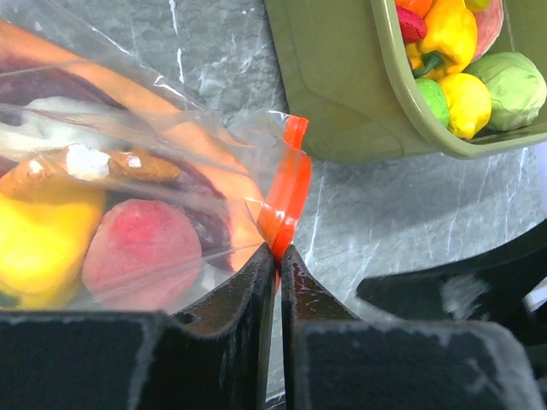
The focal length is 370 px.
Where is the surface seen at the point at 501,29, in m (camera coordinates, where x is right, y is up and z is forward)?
(0.305, 0.235, 0.474)

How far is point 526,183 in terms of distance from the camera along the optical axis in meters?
0.58

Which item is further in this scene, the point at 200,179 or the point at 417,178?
the point at 417,178

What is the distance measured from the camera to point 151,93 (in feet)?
0.98

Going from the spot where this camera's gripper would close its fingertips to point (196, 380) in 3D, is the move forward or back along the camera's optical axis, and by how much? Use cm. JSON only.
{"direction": "back", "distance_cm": 10.4}

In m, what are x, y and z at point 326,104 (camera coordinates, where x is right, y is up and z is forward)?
(0.042, 0.080, 0.291)

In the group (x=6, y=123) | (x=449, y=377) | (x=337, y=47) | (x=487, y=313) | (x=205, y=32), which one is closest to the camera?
(x=449, y=377)

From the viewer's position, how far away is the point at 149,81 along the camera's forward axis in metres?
0.30

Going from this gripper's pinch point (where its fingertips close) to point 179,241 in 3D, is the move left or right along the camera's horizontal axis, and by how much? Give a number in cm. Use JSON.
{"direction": "left", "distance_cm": 6.2}

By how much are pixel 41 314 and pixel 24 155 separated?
23.4cm

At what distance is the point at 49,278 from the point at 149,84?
0.17 meters

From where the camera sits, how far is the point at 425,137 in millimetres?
230

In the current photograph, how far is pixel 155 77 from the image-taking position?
310 mm

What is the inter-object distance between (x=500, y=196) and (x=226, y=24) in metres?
0.47

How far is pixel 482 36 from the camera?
452 millimetres

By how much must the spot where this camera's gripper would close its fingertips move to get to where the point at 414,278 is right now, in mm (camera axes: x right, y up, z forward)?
(78, -23, 55)

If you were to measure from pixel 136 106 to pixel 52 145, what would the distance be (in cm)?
6.9

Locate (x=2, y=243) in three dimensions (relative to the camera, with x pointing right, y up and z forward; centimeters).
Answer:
(-14.5, -2.1, 20.3)

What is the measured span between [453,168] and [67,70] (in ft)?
1.49

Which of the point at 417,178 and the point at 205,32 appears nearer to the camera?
the point at 205,32

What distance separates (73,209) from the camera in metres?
0.23

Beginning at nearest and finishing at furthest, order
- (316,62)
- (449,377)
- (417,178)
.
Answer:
(449,377), (316,62), (417,178)

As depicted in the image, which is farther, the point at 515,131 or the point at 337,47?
the point at 515,131

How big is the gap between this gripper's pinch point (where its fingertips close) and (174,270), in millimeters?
110

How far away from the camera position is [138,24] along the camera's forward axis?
0.31 m

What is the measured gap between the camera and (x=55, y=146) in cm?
23.6

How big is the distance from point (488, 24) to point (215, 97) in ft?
1.21
